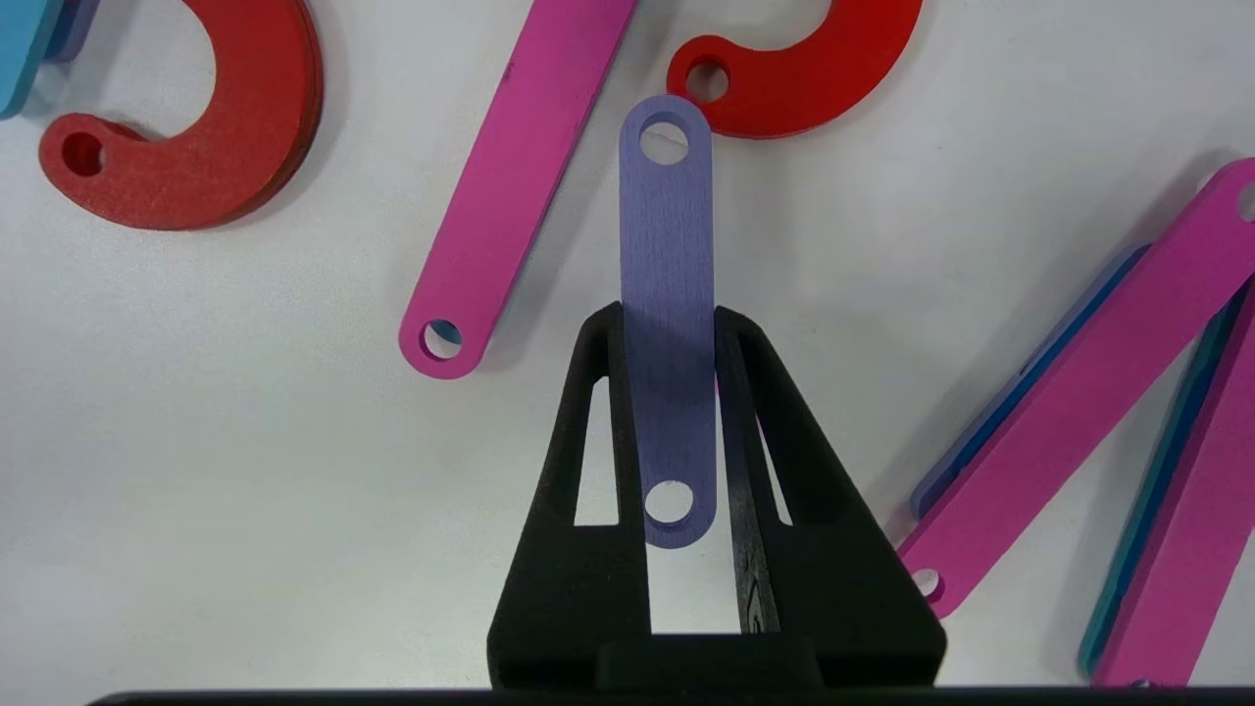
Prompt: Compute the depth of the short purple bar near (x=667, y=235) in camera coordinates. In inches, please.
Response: approx. 4.8 in

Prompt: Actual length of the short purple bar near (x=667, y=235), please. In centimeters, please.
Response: approx. 9.1 cm

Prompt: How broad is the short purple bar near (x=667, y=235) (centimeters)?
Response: approx. 1.8 cm

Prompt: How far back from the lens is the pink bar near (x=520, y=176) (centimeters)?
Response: approx. 13.7 cm

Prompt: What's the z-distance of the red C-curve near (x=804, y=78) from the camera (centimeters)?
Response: approx. 13.8 cm

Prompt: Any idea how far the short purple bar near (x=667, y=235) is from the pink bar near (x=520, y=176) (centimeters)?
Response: approx. 3.7 cm

